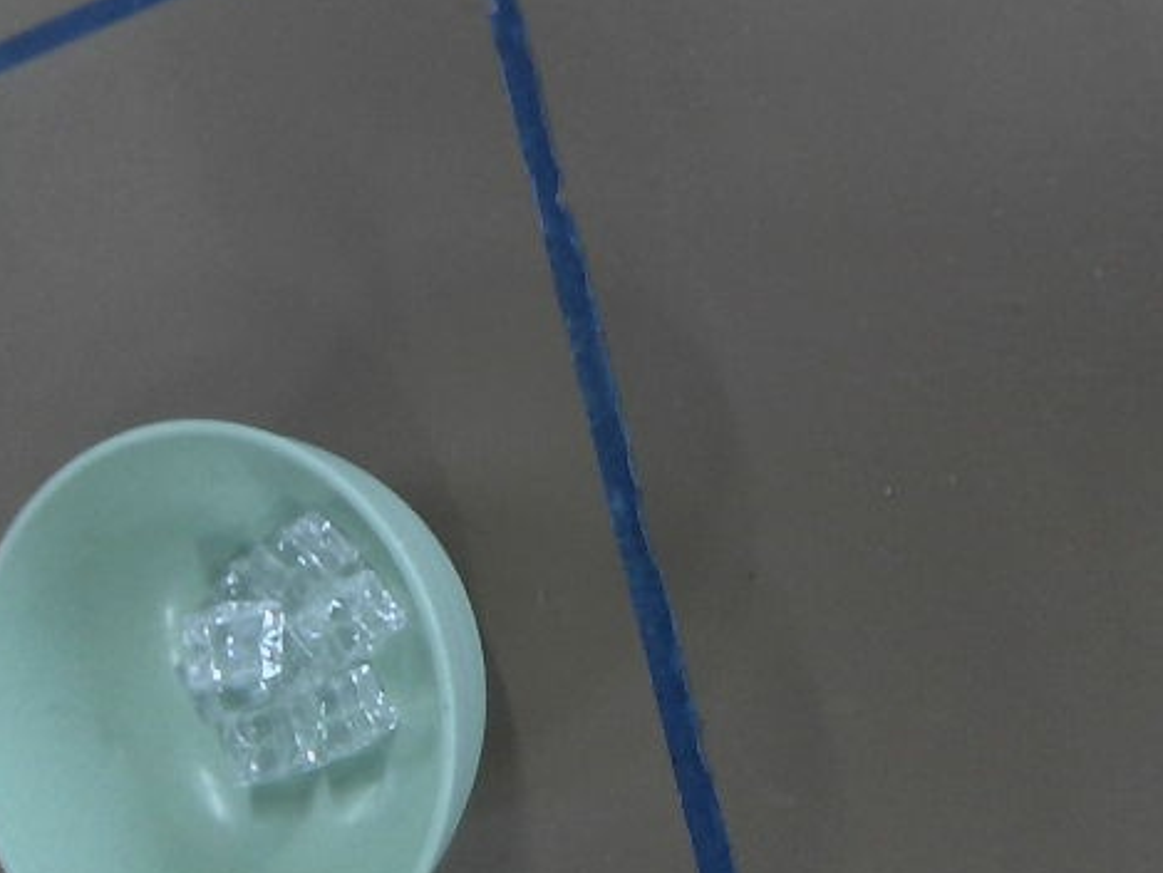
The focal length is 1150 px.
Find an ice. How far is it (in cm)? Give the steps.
Location: (229, 641)
Opposite edges: (179, 647), (283, 647)
Size in the image = 283 - 179 = 104 px
Actual size: about 3.0 cm
Depth = focal length * actual size / size in the image = 1150 * 3.0 / 104 = 33.2 cm
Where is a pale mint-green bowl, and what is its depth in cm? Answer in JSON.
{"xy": [120, 822], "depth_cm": 30.4}
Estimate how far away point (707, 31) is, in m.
0.301
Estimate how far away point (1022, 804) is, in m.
0.270
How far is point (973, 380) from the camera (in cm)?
27.8
